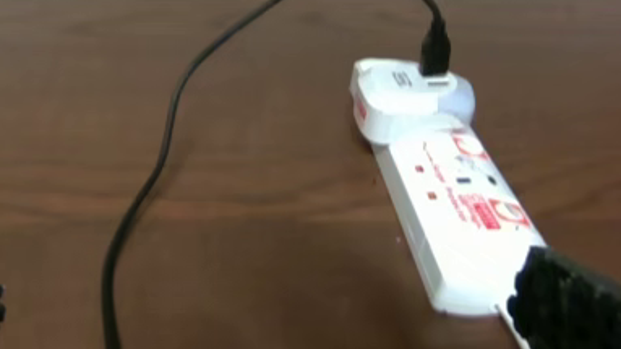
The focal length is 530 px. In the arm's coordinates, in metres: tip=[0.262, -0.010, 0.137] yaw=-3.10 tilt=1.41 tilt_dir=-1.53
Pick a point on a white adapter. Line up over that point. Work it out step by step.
White adapter: at (469, 228)
Where the gripper would land: below the image
Gap right in the image ≈ 0.122 m
Gap up in the image ≈ 0.135 m
Image right, in the arm's axes = (cos(yaw), sin(yaw)) = (cos(-3.10), sin(-3.10)) = (-0.999, -0.042)
Image up, in the arm's axes = (-sin(yaw), cos(yaw)) = (0.042, -0.999)
Move = gap right * image right + gap up * image up = 0.122 * (-0.999, -0.042) + 0.135 * (0.042, -0.999) = (-0.116, -0.140) m
Goal = tip + move = (0.262, -0.010) + (-0.116, -0.140) = (0.146, -0.150) m
Distance to move = sqrt((-0.116)^2 + (-0.140)^2) = 0.182 m
Lined up to begin with (within 0.02 m)? 0.182 >= 0.02, so no
